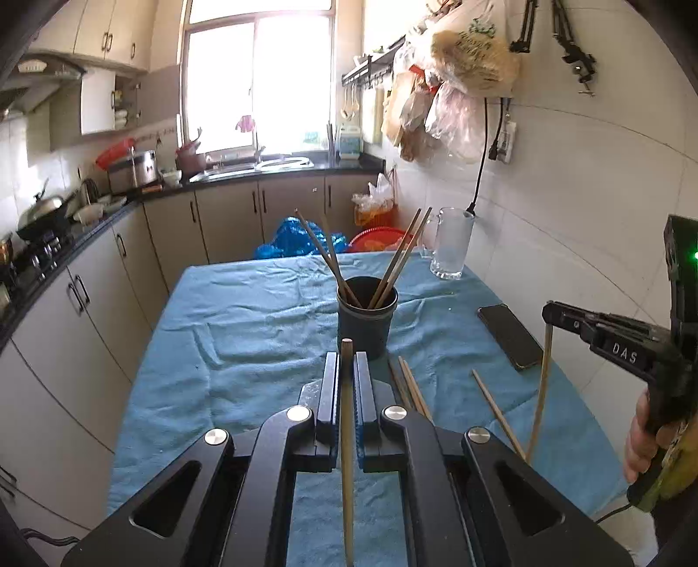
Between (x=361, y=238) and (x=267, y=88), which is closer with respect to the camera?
(x=361, y=238)

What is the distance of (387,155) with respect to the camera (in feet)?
4.412

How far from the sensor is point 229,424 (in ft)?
0.927

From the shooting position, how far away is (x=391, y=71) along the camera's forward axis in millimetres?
1004

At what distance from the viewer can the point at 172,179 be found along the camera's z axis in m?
1.293

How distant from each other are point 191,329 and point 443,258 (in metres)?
0.541

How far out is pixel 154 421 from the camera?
0.259 metres

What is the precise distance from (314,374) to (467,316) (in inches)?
12.23

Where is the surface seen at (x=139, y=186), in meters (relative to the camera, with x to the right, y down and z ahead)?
(-1.176, -0.594, 1.096)

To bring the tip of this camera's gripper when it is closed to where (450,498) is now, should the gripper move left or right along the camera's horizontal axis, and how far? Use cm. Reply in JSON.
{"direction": "right", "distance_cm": 2.3}

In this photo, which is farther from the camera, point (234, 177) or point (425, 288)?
point (234, 177)

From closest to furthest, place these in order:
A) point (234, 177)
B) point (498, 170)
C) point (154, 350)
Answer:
point (154, 350) < point (498, 170) < point (234, 177)

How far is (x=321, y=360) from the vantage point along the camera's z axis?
0.384m

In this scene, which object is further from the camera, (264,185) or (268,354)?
(264,185)

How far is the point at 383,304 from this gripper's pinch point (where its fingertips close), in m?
0.256

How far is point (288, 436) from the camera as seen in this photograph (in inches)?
2.62

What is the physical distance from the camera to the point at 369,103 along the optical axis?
1.369 metres

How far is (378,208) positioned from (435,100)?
2.310 feet

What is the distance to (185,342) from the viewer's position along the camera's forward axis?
0.389m

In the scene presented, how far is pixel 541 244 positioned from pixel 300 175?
121.9 cm

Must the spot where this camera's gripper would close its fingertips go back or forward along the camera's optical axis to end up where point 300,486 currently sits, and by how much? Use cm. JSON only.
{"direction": "forward", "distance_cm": 9.9}

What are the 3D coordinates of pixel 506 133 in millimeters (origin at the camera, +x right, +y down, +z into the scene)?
(422, -416, 524)

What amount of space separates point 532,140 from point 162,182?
1830 mm

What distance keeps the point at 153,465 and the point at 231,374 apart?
0.589ft

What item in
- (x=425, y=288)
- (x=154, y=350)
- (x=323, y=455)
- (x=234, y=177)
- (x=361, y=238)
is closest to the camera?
(x=323, y=455)

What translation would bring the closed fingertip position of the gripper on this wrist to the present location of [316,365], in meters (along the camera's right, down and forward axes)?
(-0.044, 0.073, 0.245)

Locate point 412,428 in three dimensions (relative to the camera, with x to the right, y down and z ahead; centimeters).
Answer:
(1.9, 4.0, 6.8)
